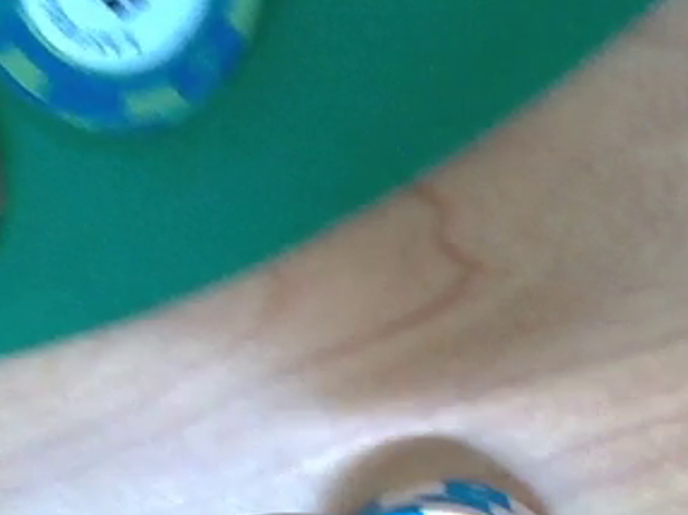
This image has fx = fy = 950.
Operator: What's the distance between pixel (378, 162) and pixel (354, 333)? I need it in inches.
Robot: They're about 1.0 inches apart.
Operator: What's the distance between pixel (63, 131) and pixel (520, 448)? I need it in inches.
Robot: They're about 3.3 inches apart.
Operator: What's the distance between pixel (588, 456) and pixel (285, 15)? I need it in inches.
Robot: They're about 3.1 inches apart.
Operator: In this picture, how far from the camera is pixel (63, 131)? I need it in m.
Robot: Depth: 0.138 meters.
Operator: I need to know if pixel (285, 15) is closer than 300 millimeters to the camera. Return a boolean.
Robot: true
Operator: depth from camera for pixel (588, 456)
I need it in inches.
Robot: Approximately 5.7 inches.
